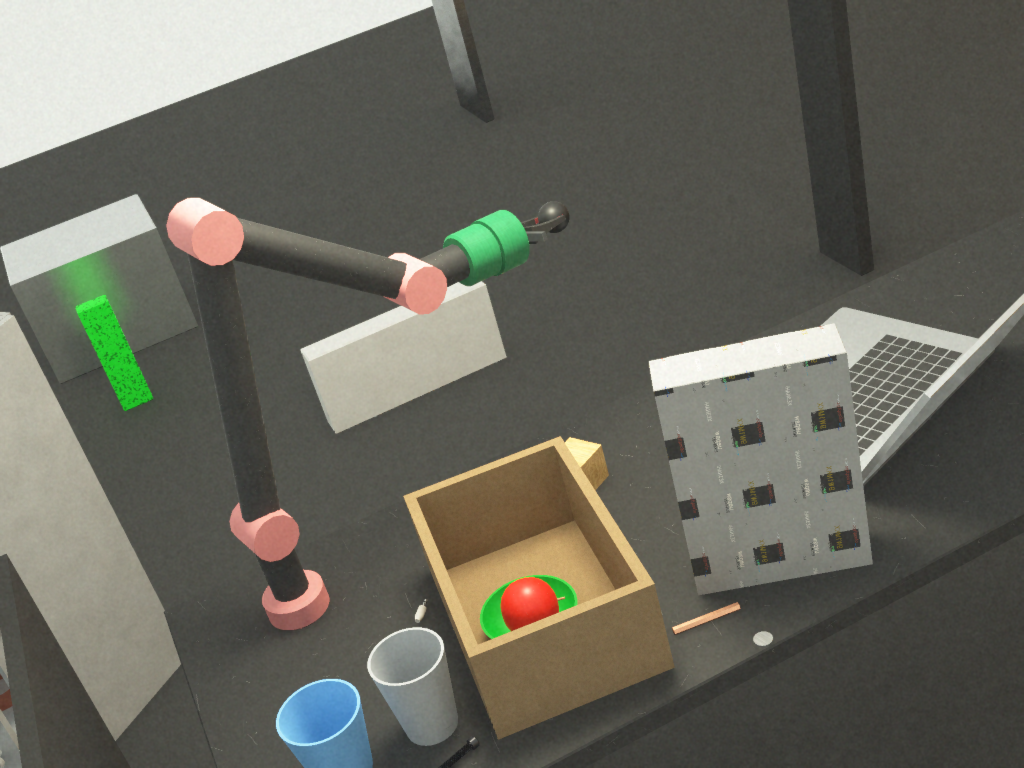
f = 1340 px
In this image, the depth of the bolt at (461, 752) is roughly 1.37 metres.
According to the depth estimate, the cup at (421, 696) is 1.35 metres from the camera.
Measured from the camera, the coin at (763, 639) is 1.41 metres away.
